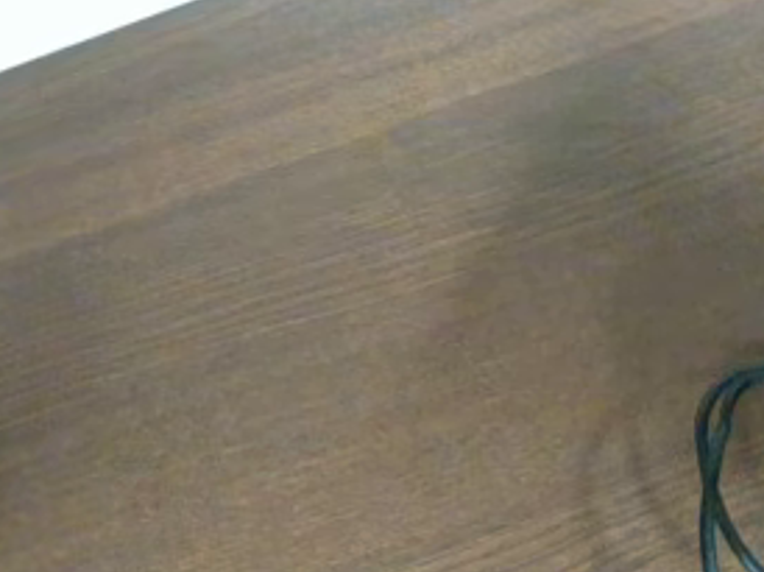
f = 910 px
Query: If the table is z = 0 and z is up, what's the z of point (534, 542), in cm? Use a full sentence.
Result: Relative to the table, the height of point (534, 542) is 0.0 centimetres.
